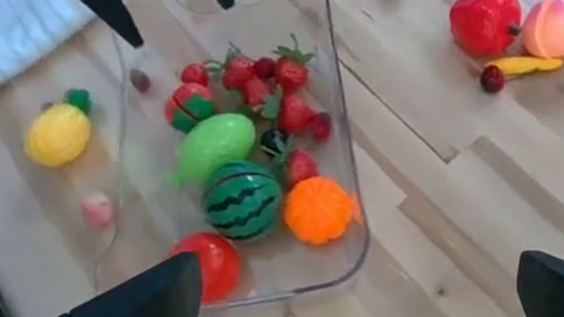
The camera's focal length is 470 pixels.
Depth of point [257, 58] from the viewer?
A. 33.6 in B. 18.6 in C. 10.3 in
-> B
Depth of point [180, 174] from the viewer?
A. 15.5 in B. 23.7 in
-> A
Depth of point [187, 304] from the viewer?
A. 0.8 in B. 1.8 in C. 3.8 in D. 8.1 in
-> C
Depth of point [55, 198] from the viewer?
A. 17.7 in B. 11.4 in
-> A
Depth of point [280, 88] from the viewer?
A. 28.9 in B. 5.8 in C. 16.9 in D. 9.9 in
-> C
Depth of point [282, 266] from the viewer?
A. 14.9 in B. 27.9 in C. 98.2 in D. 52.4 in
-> A
